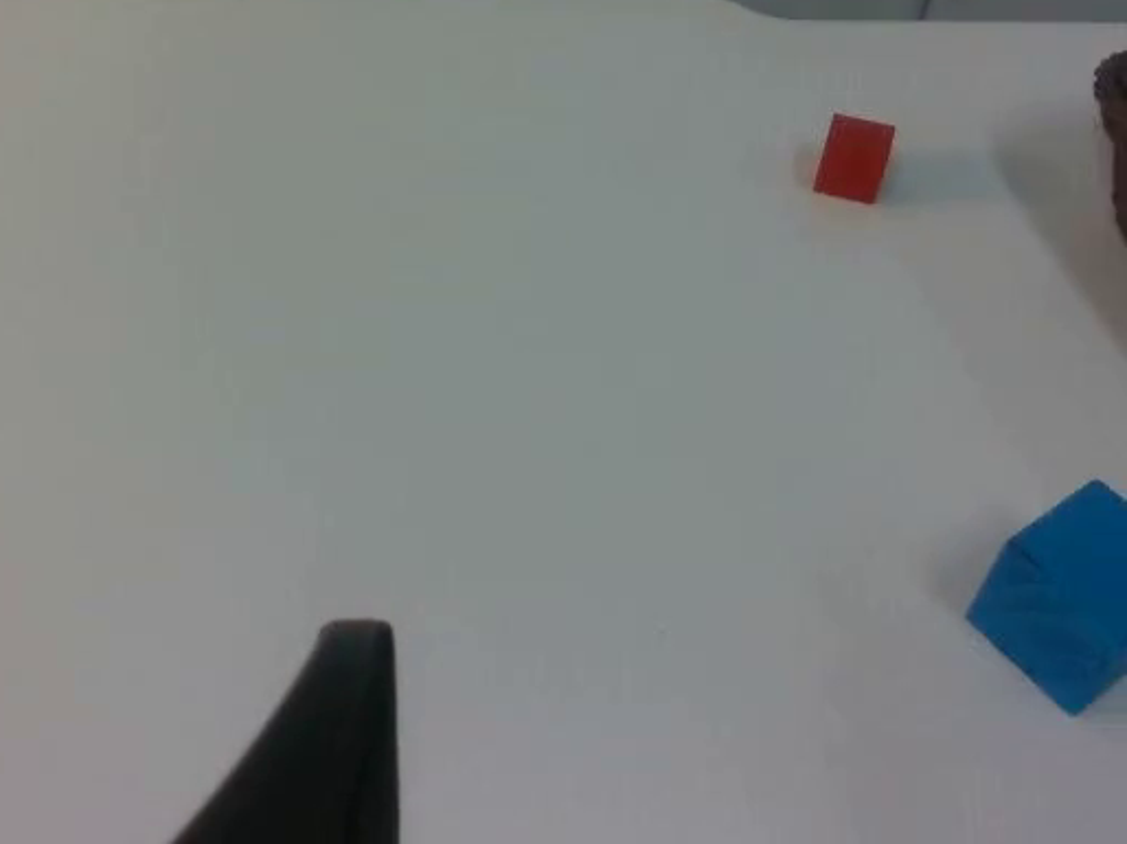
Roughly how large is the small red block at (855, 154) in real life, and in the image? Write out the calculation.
True size: about 3.6 cm
Edges: (844, 198), (864, 122)
Size in the image = sqrt((864 - 844)^2 + (198 - 122)^2) = 79 px
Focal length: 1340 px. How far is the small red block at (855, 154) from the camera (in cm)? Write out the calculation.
Distance from the camera = focal length * true size / size in the image = 1340 * 3.6 / 79 = 61.1 cm
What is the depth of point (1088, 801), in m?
0.448
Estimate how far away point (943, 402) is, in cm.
56.4
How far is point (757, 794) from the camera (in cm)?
44.7
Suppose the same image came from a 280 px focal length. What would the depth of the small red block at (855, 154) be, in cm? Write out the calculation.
Distance from the camera = focal length * true size / size in the image = 280 * 3.6 / 79 = 12.8 cm
